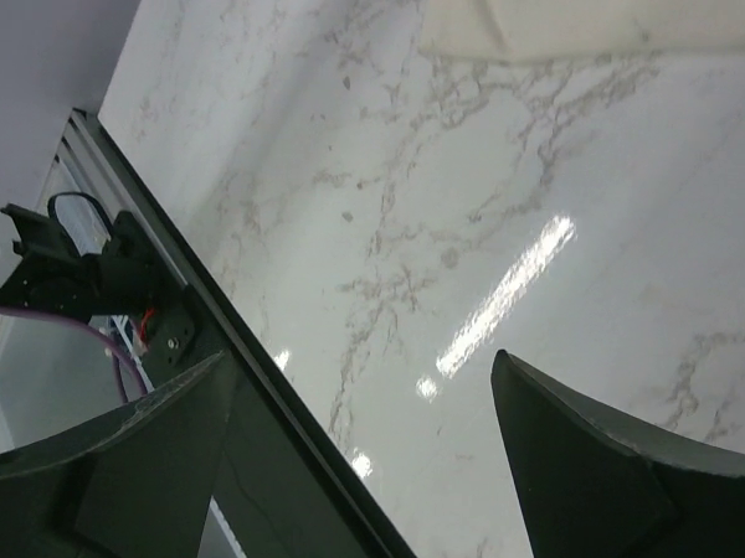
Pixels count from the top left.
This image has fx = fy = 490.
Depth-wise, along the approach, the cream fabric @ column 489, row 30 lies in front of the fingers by 24.6cm.
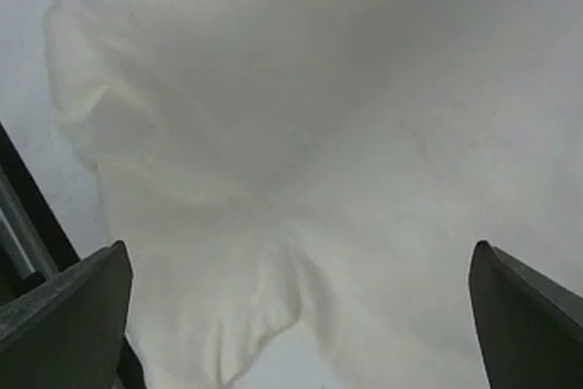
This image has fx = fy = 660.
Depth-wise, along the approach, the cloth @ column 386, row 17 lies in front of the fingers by 18.0cm.
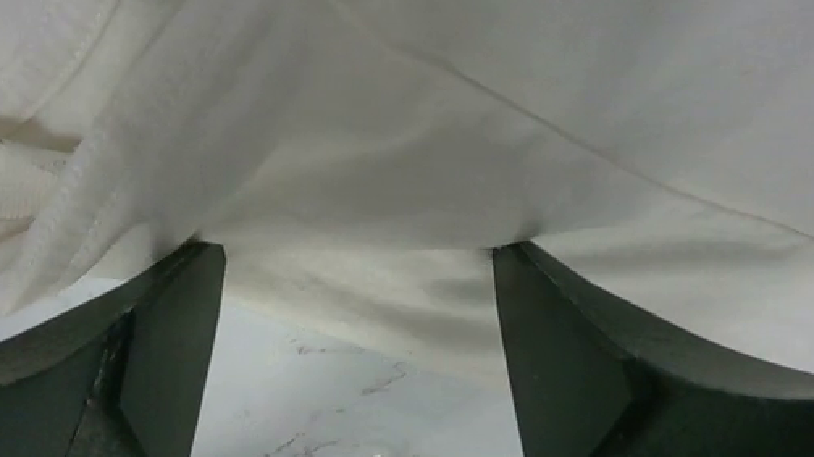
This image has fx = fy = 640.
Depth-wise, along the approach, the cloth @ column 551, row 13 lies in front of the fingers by 1.0cm.
